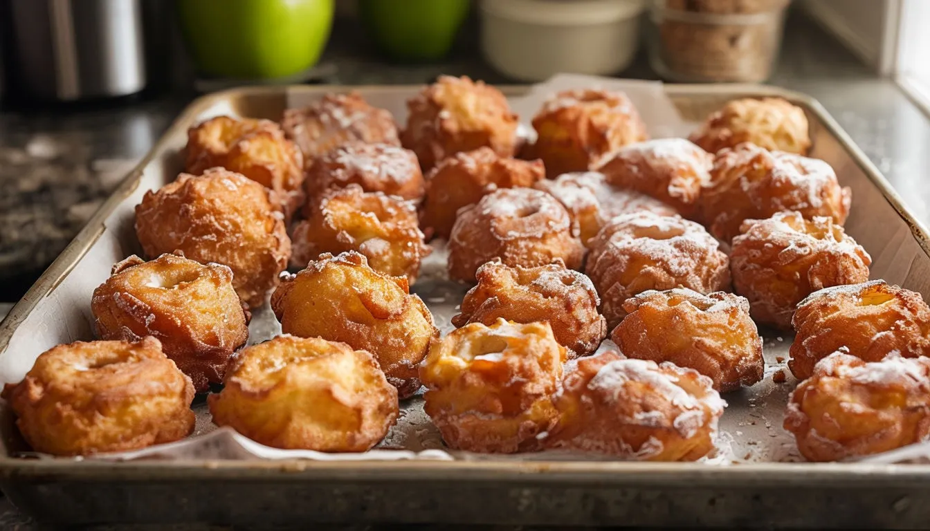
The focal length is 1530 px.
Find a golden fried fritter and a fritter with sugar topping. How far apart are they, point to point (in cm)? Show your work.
Golden fried fritter: pixel (306, 395), depth ≈ 52.3 cm
Fritter with sugar topping: pixel (636, 410), depth ≈ 51.3 cm
Difference in the image plane ≈ 11.1 cm
Depth difference = 52.3 − 51.3 = 1.0 cm
Distance = √(difference in the image plane² + depth difference²) = √(11.1² + 1.0²) = 11.1 cm
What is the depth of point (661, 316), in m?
0.59
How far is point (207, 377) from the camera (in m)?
0.59
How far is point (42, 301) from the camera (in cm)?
59.0
